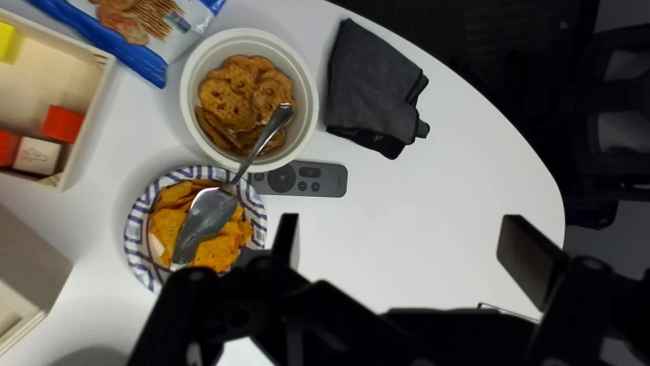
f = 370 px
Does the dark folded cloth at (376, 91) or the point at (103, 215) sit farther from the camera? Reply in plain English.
In this photo, of the dark folded cloth at (376, 91) and the point at (103, 215), the more distant one is the dark folded cloth at (376, 91).
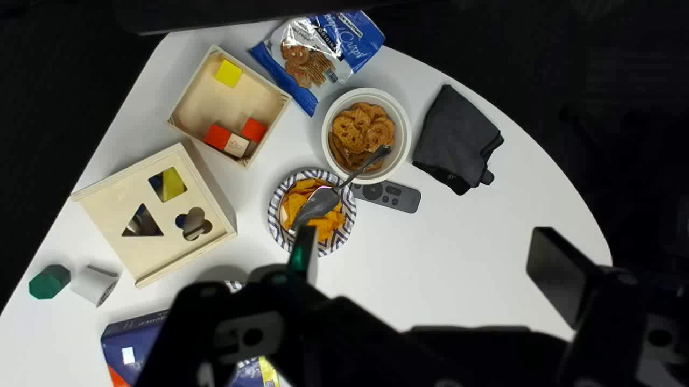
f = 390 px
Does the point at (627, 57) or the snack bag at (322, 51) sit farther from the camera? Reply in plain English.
In this photo, of the point at (627, 57) and the snack bag at (322, 51), the more distant one is the point at (627, 57).
